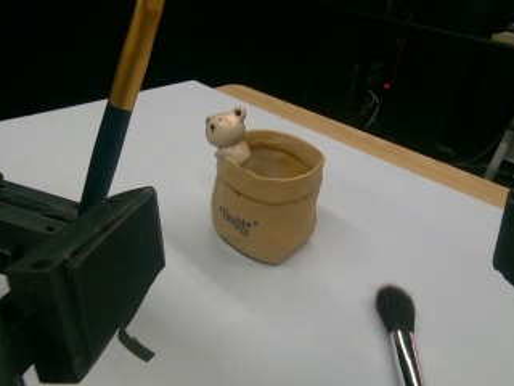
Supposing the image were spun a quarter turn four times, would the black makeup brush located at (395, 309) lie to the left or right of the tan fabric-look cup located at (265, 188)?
right
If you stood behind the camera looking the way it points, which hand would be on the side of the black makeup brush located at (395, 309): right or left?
right
